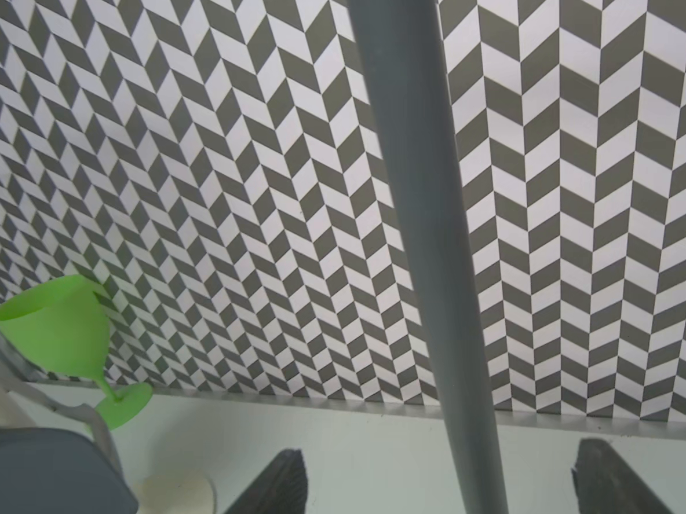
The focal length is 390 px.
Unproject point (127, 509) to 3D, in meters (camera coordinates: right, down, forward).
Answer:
(-0.151, 0.169, 0.320)

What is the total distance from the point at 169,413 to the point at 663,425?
0.545 m

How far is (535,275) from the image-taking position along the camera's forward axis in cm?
30.1

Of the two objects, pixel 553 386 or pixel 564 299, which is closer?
pixel 564 299

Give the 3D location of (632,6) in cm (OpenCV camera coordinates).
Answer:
(16.7, -13.4, 19.3)

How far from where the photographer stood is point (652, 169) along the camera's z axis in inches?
9.05

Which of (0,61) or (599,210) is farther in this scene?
(0,61)

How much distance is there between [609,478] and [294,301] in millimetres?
372

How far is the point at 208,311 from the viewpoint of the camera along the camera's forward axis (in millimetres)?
488

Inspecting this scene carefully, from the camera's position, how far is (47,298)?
52.7 cm

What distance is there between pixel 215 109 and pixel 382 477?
34.7 cm

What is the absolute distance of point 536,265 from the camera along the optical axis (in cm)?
29.7

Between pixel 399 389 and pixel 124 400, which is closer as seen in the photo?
pixel 399 389

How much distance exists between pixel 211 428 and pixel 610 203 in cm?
46.7

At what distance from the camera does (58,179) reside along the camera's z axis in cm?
45.8

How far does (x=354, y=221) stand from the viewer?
0.347 m

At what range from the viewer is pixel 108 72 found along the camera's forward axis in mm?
364

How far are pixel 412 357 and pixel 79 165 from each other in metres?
0.384

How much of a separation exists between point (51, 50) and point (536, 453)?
0.547 meters

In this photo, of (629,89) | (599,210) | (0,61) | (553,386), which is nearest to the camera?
(629,89)

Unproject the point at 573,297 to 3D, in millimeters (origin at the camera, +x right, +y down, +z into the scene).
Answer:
(192, 31, 298)

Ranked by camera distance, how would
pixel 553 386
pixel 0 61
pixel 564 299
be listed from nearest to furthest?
pixel 564 299, pixel 553 386, pixel 0 61

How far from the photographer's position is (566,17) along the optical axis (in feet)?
0.681
